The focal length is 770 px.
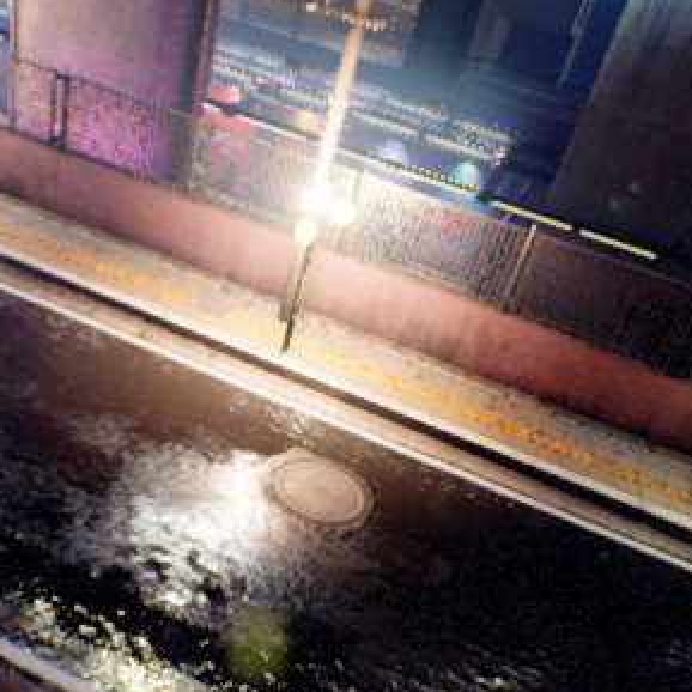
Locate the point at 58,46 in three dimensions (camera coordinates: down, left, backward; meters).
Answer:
(-5.10, 5.10, -13.93)

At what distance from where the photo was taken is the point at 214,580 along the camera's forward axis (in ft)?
22.4

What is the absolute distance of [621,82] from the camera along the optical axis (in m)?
20.4

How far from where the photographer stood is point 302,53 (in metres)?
34.4

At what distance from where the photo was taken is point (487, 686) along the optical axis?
6607 mm

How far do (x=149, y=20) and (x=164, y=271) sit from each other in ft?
14.0

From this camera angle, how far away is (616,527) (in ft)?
31.3

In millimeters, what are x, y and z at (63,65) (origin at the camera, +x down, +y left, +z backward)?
(-4817, 5062, -14029)

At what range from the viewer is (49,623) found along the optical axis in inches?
231

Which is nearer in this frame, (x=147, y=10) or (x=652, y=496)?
(x=652, y=496)

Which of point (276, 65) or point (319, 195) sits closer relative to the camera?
point (319, 195)

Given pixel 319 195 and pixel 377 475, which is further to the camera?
pixel 319 195

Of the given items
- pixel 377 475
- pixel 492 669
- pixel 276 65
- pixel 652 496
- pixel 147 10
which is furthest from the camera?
pixel 276 65

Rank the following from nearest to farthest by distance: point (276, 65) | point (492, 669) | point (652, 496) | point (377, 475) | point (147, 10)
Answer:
point (492, 669), point (377, 475), point (652, 496), point (147, 10), point (276, 65)

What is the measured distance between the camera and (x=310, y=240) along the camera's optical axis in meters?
9.76

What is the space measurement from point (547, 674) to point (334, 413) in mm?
4379

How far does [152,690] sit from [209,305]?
22.6ft

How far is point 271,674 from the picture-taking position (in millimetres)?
6049

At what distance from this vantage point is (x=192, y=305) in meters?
11.5

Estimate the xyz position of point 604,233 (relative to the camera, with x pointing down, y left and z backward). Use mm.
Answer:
(-2544, -6234, -19955)

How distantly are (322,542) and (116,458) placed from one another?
7.92ft

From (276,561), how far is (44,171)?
868cm

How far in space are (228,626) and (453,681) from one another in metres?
2.06
